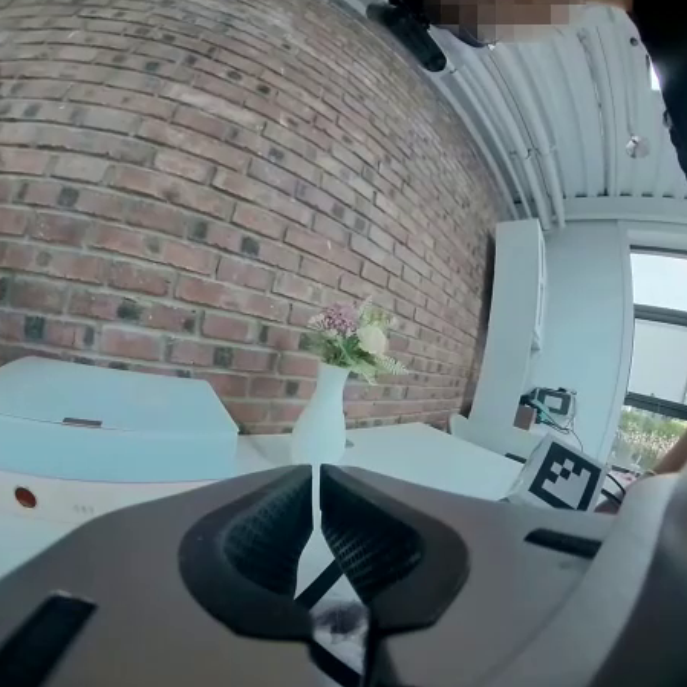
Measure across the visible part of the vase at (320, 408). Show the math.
Actual size ≈ 18.3 cm
Endpoints: (317, 464), (323, 363)
Apparent size = √((323 - 317)² + (464 - 363)²) = 101 px
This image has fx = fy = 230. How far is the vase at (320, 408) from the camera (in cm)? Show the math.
Depth = focal length × actual size / apparent size = 230 × 18.3 / 101 = 41.7 cm
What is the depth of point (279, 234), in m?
0.488
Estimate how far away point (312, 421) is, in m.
0.397
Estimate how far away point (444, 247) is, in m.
0.901
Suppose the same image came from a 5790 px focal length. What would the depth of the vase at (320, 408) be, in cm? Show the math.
Depth = focal length × actual size / apparent size = 5790 × 18.3 / 101 = 1049.1 cm
